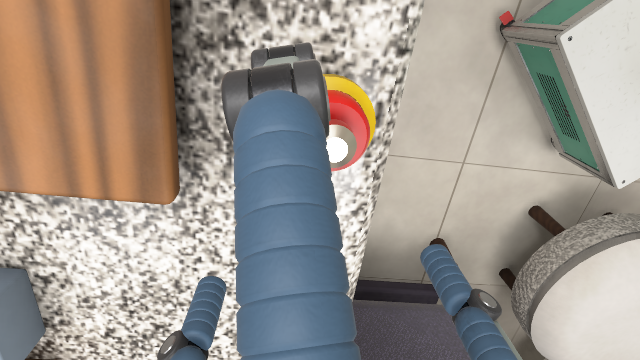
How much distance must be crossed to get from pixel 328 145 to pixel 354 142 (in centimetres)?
1.6

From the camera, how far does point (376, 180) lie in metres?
0.287

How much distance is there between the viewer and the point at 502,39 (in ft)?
3.682

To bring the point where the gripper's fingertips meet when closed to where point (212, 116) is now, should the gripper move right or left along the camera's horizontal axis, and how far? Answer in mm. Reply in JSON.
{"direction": "left", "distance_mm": 74}

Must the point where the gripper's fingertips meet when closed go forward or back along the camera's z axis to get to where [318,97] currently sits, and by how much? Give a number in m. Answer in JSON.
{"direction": "back", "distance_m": 0.117}

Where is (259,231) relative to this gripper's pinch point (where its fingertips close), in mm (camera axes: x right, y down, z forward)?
(-5, -12, -130)

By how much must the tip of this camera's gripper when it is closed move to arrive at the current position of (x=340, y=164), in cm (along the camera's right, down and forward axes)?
(1.6, -2.8, 3.4)

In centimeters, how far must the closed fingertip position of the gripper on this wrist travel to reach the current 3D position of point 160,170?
11.0

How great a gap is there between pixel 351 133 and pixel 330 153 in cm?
1.7

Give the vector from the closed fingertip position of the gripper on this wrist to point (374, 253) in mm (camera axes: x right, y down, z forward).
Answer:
(242, 304, 1322)

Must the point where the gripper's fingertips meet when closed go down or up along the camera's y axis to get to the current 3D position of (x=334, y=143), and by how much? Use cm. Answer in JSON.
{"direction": "up", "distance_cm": 4.0}

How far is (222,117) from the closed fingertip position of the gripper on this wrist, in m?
0.117

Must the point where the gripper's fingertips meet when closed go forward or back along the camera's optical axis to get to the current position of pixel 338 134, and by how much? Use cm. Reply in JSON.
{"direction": "forward", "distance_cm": 2.4}

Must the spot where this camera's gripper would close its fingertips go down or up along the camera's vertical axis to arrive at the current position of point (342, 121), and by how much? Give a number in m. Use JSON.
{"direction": "up", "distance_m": 0.054}

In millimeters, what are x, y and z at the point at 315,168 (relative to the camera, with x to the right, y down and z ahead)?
(-1, -2, 51)

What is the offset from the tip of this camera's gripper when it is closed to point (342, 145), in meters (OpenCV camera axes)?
(0.016, -0.039, 0.025)

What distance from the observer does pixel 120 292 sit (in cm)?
31.5

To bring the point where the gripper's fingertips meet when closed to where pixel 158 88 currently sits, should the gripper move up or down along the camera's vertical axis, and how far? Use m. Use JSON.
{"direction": "up", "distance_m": 0.071}

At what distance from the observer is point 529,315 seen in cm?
125.4

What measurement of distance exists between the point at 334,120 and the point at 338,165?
0.027m
